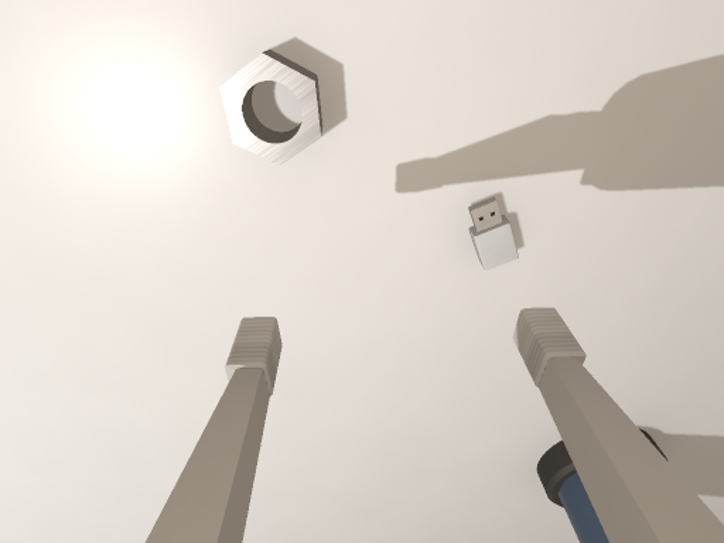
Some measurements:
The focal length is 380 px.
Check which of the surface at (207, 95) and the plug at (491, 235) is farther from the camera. the plug at (491, 235)
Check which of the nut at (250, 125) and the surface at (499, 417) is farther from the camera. the surface at (499, 417)
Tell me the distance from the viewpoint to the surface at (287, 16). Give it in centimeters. 13.1 centimeters
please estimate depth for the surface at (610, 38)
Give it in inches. 5.5 inches
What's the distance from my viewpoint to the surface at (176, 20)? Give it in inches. 5.1 inches
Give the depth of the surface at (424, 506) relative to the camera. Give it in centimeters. 33.5 centimeters
